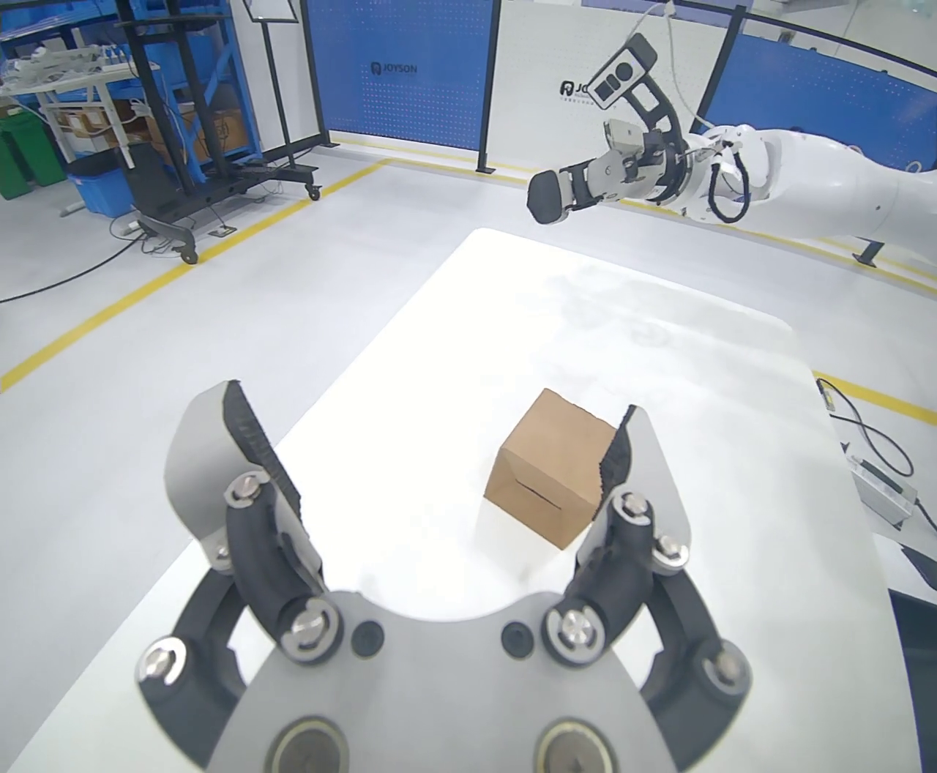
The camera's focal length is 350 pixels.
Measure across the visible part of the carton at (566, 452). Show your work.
Actual size ≈ 10.7 cm
Edges: (520, 522), (592, 414)
Size in pixels = √((592 − 520)² + (522 − 414)²) = 130 px
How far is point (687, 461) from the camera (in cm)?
36.5
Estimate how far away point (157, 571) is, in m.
0.783
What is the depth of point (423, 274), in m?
1.728
